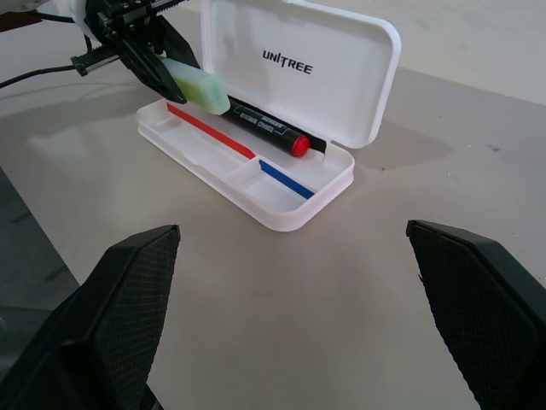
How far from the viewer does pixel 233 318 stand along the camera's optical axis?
7.44 inches

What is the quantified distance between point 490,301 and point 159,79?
0.804ft

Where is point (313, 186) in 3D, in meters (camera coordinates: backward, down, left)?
(-0.252, -0.013, -0.034)

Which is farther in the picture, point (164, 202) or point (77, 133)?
point (77, 133)

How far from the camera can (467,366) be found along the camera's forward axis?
0.240ft

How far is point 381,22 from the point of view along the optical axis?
8.24 inches

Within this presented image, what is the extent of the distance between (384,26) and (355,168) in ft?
0.342

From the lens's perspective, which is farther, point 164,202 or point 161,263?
point 164,202

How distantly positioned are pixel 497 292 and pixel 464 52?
461 mm

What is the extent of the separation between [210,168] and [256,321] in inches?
5.28

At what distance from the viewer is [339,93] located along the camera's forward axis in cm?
25.2

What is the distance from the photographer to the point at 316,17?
0.787 ft

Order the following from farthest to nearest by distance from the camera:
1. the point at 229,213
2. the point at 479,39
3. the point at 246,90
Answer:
1. the point at 479,39
2. the point at 246,90
3. the point at 229,213

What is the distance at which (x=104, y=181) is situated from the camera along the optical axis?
0.925ft

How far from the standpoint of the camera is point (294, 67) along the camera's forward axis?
272 millimetres

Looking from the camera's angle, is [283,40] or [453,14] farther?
[453,14]

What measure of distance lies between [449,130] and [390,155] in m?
0.071

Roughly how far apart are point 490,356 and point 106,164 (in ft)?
1.005

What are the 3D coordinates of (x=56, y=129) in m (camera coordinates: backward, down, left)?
(-0.345, -0.078, 0.220)

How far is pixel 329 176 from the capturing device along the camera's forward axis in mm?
259

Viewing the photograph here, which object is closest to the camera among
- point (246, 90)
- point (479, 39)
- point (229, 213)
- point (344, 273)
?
point (344, 273)

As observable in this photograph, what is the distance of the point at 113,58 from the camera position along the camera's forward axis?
0.893ft

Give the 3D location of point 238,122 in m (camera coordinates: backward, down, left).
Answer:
(-0.308, -0.075, 0.027)
